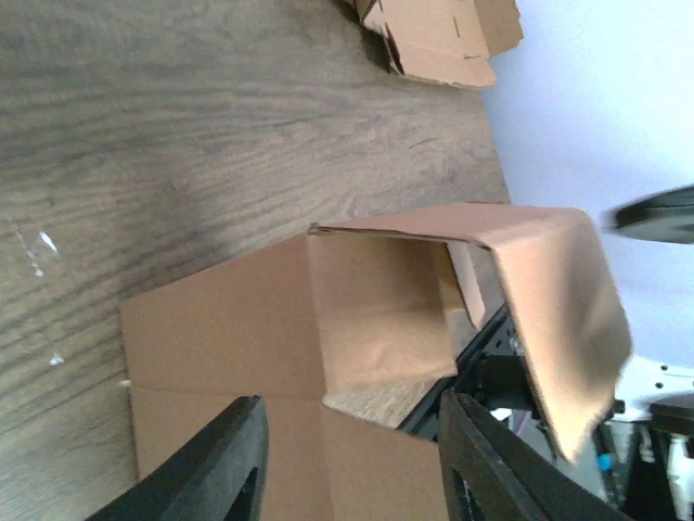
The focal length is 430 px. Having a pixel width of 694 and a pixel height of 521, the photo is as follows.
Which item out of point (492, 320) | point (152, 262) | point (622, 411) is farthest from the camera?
point (492, 320)

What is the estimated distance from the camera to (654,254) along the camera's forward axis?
0.632 metres

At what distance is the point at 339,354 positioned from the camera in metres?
0.122

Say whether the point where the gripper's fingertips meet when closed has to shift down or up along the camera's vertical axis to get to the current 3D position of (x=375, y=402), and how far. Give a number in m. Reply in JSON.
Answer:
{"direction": "down", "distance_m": 0.094}

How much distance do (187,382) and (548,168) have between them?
65.8cm

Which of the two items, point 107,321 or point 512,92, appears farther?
point 512,92

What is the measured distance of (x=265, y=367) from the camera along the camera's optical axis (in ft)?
0.465

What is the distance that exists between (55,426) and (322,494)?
176 mm

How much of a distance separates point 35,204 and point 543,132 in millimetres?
664

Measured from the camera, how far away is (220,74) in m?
0.322

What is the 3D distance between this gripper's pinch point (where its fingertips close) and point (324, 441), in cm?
3.3

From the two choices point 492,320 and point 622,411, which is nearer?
point 622,411

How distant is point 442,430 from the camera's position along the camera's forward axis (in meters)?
0.092

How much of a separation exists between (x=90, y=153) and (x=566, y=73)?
2.070ft

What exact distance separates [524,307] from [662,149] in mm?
646

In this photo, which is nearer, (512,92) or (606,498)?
(512,92)

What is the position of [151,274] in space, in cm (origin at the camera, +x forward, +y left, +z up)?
(26.6, 12.6, -0.6)

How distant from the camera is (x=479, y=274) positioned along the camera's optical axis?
0.573 metres

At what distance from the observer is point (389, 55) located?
1.463 feet

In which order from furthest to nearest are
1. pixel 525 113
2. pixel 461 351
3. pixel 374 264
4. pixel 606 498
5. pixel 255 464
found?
pixel 606 498 > pixel 525 113 > pixel 461 351 > pixel 374 264 > pixel 255 464

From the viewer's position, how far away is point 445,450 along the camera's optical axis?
9.0cm

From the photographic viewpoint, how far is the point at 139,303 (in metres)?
0.225

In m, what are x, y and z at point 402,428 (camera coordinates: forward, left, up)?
(0.417, -0.051, -0.161)

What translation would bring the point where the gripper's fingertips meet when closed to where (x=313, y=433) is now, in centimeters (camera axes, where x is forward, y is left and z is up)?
(3.0, 1.2, -1.5)

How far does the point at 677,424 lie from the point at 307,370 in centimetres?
41.1

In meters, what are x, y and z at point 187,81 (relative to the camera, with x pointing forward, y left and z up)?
(0.301, 0.117, 0.130)

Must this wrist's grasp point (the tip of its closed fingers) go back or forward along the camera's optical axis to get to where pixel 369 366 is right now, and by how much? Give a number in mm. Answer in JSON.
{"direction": "forward", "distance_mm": 30}
